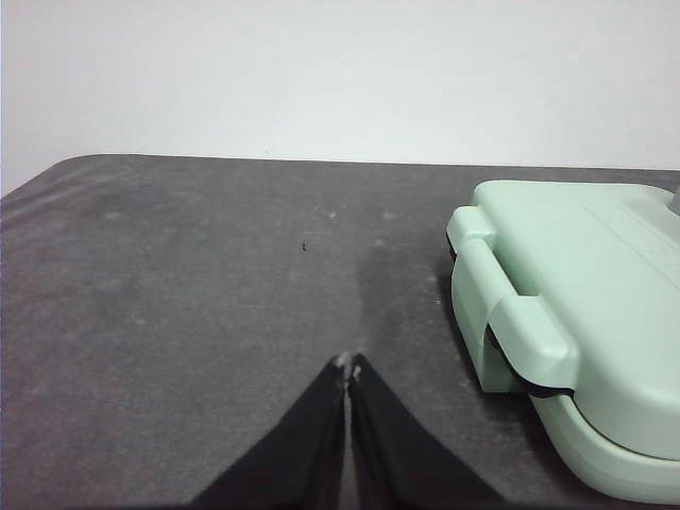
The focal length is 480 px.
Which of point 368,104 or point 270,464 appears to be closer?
point 270,464

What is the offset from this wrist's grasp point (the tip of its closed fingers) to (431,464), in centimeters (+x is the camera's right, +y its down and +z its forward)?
(1.2, 0.2, -5.0)

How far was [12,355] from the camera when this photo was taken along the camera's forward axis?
1.058ft

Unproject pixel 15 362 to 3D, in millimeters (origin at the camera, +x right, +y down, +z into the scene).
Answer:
(-217, 70, 316)

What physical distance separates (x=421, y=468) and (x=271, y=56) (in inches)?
26.07

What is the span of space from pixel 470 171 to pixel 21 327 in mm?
572

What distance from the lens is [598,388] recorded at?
20.9cm

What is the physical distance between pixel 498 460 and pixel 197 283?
0.885 ft

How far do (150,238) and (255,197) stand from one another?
14.7cm

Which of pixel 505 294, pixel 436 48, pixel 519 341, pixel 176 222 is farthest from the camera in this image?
pixel 436 48

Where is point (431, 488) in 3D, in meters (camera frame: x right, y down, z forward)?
(0.012, 0.033, 0.068)

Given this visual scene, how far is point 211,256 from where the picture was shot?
1.483 feet

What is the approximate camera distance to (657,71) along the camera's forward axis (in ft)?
2.211

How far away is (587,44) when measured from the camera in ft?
2.148

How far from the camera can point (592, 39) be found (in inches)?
25.69

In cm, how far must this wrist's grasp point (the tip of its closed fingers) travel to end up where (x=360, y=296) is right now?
27.7

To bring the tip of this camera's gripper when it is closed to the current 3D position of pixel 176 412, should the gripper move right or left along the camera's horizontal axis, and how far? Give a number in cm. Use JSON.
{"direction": "left", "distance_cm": 10.1}

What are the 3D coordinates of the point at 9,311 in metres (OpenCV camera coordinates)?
(-0.255, 0.042, 0.365)

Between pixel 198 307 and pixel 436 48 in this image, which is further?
pixel 436 48

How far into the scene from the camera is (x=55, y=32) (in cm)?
63.0

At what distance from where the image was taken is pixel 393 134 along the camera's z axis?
27.81 inches

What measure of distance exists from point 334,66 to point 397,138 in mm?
136

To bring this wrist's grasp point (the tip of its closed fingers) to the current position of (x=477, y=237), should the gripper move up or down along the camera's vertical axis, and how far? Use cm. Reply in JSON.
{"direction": "up", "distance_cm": 4.2}

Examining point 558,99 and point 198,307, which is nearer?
point 198,307

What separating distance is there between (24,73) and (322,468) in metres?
0.770

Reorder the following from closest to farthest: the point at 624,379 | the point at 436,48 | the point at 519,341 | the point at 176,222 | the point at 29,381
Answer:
the point at 624,379 → the point at 519,341 → the point at 29,381 → the point at 176,222 → the point at 436,48

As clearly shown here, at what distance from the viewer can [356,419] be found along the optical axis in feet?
0.337
